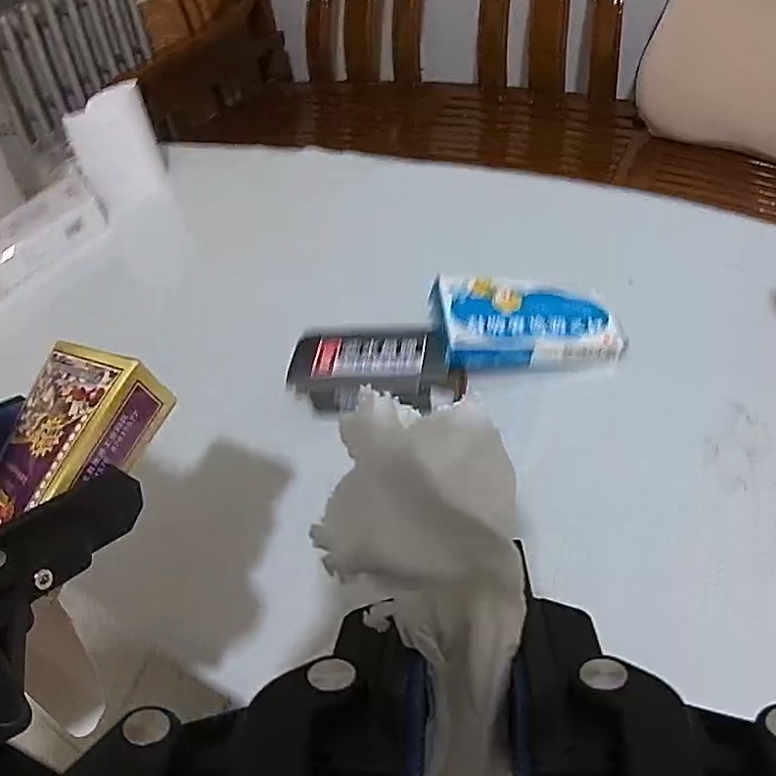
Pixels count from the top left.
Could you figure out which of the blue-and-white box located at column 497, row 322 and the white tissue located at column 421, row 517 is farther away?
The blue-and-white box.
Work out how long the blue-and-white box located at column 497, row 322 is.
About 11.2 centimetres.
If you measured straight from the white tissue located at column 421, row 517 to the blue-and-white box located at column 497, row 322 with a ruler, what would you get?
About 26.4 centimetres.
